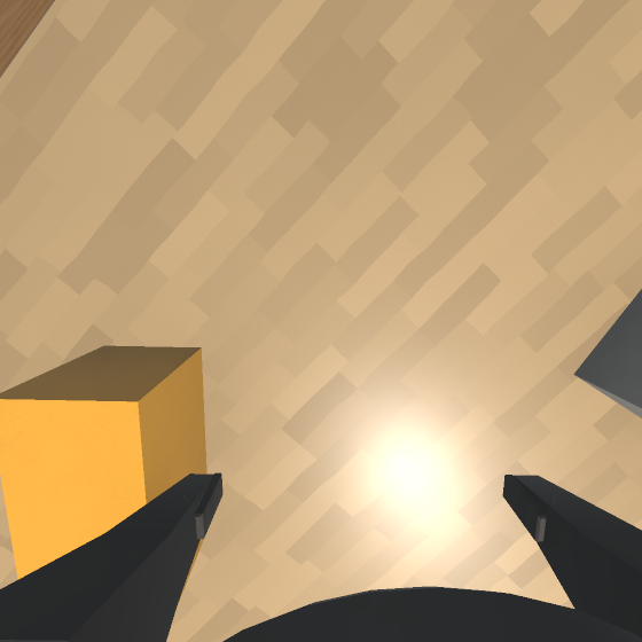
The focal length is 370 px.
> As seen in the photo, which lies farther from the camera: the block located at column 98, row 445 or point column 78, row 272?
Point column 78, row 272
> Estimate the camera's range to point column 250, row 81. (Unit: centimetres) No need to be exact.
Approximately 11 cm
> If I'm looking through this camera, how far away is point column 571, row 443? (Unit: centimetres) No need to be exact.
Approximately 14 cm
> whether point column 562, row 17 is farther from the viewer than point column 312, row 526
No
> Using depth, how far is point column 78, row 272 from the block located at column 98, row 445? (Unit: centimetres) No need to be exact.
Approximately 7 cm
